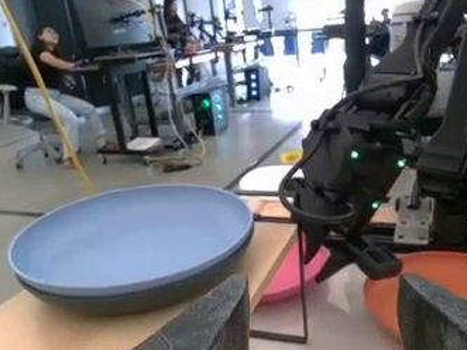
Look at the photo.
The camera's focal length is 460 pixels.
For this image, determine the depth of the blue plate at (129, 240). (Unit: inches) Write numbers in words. seventeen inches
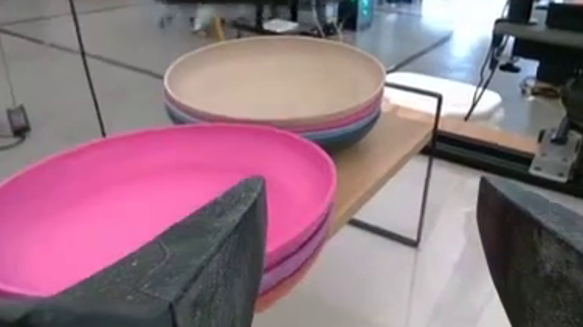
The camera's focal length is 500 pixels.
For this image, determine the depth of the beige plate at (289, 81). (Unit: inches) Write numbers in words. nineteen inches
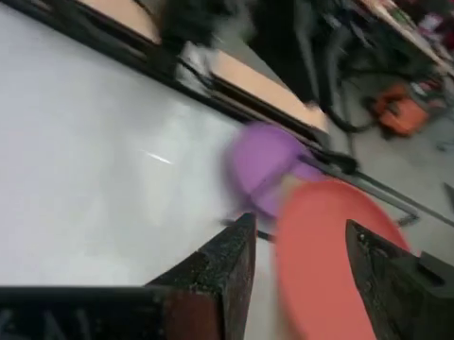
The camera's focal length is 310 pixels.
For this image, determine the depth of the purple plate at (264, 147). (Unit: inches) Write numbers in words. twenty-two inches
